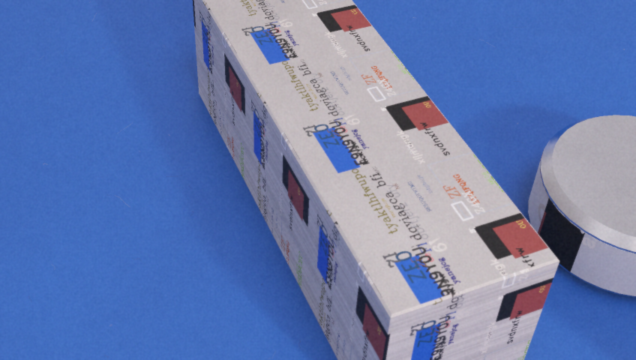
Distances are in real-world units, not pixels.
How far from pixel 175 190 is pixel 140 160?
27 millimetres

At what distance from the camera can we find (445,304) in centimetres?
28.8

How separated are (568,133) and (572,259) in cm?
5.9

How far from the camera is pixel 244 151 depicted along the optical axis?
0.40 meters

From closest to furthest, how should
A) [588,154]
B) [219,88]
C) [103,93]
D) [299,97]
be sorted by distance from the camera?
[299,97] → [588,154] → [219,88] → [103,93]

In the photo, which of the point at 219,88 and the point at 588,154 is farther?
the point at 219,88

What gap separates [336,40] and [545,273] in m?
0.14

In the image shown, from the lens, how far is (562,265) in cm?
37.9

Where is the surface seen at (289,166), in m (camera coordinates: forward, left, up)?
(0.341, 0.011, 0.005)

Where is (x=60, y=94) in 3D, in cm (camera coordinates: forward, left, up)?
(45.4, 13.2, 4.4)

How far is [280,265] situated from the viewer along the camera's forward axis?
0.38 meters

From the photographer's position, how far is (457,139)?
0.34m

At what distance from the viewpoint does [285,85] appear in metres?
0.36

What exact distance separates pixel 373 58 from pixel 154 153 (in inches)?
4.75

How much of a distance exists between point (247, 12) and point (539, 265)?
0.18 meters

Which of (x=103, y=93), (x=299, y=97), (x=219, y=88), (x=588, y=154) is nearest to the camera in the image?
(x=299, y=97)

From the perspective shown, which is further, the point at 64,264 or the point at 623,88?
the point at 623,88

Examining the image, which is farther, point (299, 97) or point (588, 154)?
point (588, 154)

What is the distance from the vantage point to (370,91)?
358mm

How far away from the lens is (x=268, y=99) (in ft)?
1.16

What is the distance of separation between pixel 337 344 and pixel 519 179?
0.447ft

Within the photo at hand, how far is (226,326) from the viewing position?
35.6cm

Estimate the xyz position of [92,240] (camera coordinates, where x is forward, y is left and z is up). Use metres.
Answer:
(0.386, 0.098, -0.026)
